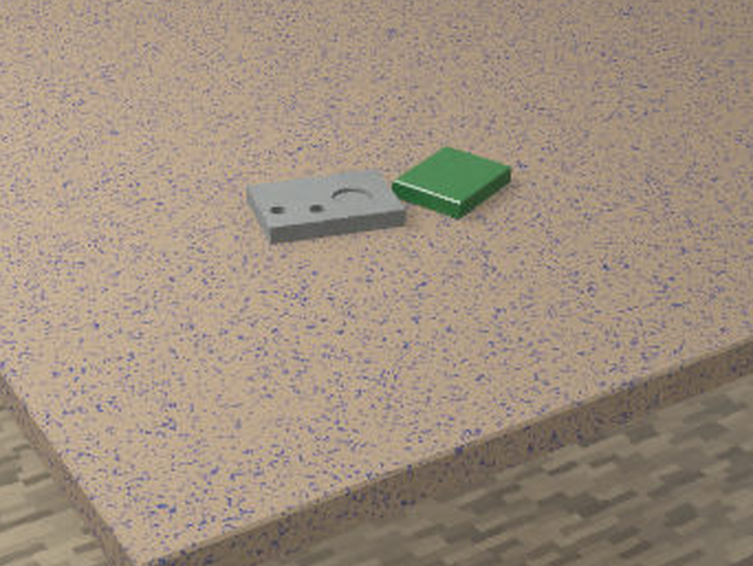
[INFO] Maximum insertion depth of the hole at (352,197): 0.3 cm
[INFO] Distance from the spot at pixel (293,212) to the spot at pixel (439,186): 10.5 cm
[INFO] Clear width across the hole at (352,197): 2.7 cm
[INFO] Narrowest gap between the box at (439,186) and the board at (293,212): 0.5 cm
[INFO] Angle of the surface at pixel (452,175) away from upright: 90°
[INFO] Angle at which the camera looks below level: 31°
